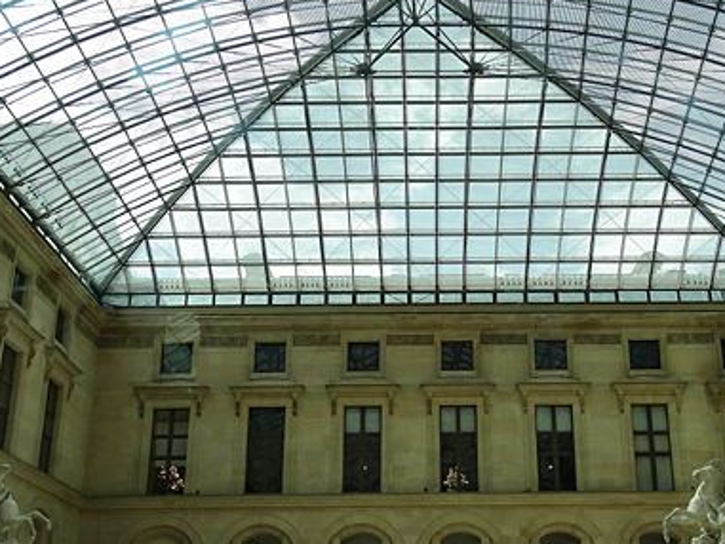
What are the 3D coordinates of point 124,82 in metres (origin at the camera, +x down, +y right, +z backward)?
(-6.80, -8.53, -39.04)

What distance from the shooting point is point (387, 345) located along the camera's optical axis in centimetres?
4769

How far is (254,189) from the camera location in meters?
46.9

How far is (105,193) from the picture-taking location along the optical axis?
44613 millimetres

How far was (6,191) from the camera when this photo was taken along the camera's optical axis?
125 ft

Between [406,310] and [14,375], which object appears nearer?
[14,375]

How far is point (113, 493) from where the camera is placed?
46.0 m

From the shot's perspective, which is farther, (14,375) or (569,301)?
(569,301)

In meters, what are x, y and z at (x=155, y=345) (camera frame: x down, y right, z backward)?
(3.22, -9.14, -48.30)

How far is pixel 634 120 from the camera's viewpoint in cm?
4358

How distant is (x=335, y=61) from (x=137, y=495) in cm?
1965

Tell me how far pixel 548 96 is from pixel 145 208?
17961 mm

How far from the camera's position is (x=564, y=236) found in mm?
47587

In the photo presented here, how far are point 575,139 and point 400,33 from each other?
8.95 m

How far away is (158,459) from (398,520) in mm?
10555

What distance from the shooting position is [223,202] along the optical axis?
4740 centimetres

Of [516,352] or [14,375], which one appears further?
[516,352]

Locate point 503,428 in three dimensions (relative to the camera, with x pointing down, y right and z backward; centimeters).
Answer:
(665, 598, -4612)

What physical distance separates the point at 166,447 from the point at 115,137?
13.6 meters

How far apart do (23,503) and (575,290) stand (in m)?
24.9

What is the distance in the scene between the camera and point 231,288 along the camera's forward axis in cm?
4926
